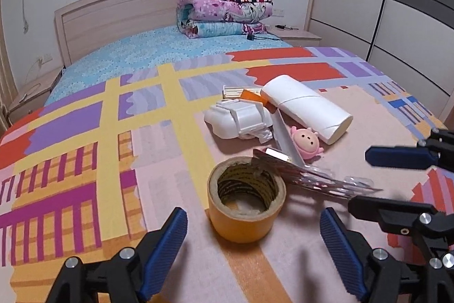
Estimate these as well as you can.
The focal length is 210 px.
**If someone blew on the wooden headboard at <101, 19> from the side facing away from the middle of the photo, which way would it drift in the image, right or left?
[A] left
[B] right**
[B] right

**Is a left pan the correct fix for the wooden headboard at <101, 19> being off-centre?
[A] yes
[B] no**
[A] yes

